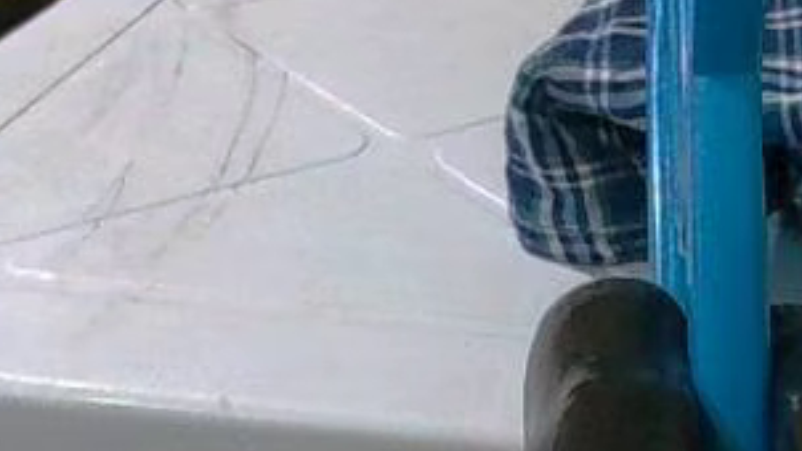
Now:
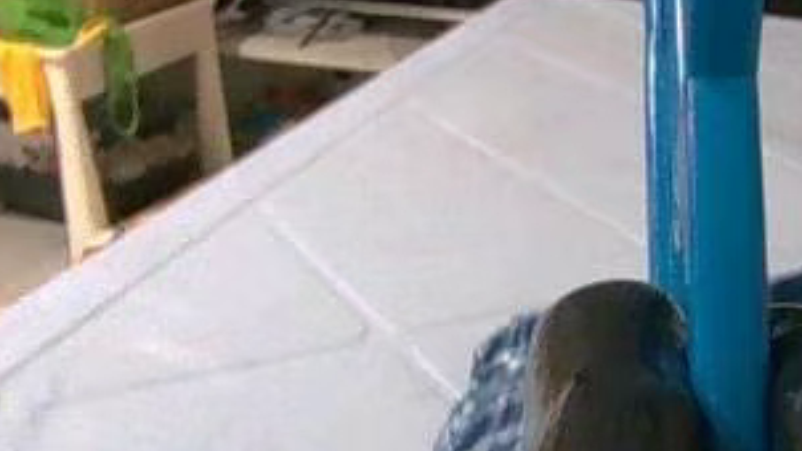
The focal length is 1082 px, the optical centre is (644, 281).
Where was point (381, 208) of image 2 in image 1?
out of view
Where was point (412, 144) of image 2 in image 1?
out of view
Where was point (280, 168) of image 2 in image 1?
out of view
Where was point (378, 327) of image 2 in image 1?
out of view
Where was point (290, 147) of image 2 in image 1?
out of view
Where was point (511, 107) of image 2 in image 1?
out of view
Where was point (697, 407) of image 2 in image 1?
on the gripper
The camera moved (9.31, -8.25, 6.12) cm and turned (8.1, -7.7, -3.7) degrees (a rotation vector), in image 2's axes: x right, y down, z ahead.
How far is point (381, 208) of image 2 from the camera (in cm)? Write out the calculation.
Same point in image 1: out of view, so can't triangulate
Estimated depth ≈ 45.7 cm
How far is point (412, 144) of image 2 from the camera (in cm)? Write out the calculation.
Same point in image 1: out of view, so can't triangulate
Estimated depth ≈ 52.8 cm
